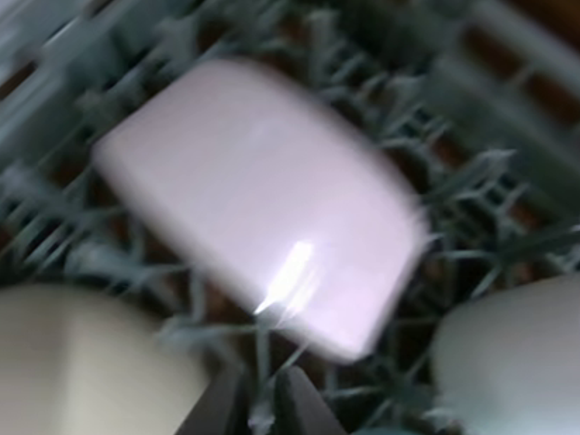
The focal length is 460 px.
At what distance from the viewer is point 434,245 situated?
291mm

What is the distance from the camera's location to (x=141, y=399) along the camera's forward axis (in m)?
0.184

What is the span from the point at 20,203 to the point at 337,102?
0.711 feet

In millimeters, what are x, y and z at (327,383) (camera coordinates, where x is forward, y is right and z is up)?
(266, 21, -97)

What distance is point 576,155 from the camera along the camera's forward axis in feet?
0.839

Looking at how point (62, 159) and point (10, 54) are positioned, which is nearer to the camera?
point (10, 54)

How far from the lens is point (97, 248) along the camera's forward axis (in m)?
0.203

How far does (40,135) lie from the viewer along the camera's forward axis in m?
0.272

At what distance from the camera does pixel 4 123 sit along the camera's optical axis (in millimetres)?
246

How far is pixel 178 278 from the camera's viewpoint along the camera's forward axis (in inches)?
10.90

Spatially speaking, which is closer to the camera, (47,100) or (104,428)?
(104,428)

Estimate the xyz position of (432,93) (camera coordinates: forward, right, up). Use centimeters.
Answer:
(28.9, 8.8, 7.7)

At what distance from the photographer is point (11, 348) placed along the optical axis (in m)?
0.180

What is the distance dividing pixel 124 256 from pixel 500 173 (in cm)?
24.4

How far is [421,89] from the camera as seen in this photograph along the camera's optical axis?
0.293 metres

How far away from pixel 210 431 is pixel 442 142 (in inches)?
10.91

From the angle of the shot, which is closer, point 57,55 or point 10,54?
point 10,54

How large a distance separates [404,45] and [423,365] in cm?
19.0

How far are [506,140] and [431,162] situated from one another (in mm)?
44

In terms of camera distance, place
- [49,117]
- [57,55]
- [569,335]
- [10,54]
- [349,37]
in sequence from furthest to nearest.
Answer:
[349,37] → [49,117] → [57,55] → [10,54] → [569,335]

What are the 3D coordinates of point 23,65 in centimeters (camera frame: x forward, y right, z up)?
(23.3, -14.2, 8.1)

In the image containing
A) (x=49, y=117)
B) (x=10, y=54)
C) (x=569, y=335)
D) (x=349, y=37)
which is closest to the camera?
(x=569, y=335)

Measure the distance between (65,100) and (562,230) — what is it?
0.926 feet
